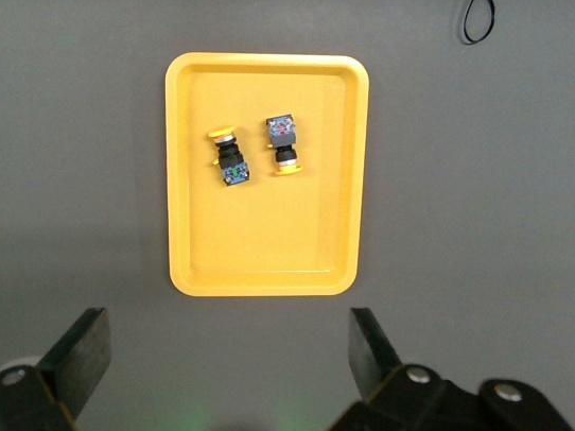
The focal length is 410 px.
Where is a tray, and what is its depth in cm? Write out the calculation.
Position in the image: (267, 235)
Edge pixels: (266, 55), (266, 294)
Apparent size = 294 - 55 = 239 px
Physical size ≈ 33.1 cm
Depth = focal length · physical size / apparent size = 410 · 33.1 / 239 = 56.8 cm
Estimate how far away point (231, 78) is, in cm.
55.4
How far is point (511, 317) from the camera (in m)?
0.643
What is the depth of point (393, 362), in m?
0.114
